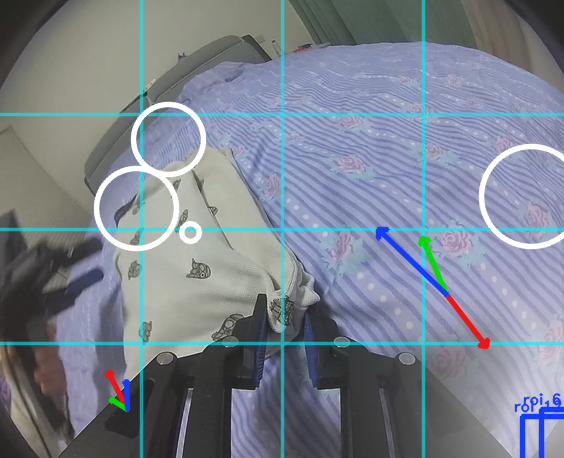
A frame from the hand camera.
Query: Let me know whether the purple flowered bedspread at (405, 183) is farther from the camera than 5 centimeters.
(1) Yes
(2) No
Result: 1
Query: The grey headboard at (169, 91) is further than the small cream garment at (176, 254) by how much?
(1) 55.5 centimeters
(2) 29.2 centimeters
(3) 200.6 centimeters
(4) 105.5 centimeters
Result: 4
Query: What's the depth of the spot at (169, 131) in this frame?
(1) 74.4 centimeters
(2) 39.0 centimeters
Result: 1
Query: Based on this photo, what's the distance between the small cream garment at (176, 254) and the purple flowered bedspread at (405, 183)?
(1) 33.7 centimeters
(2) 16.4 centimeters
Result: 2
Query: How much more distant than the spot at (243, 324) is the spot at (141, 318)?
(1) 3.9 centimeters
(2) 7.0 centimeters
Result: 1
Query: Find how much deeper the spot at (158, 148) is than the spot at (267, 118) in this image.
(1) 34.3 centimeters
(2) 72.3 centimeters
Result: 1
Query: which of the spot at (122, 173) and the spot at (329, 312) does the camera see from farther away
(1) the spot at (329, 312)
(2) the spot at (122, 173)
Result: 2
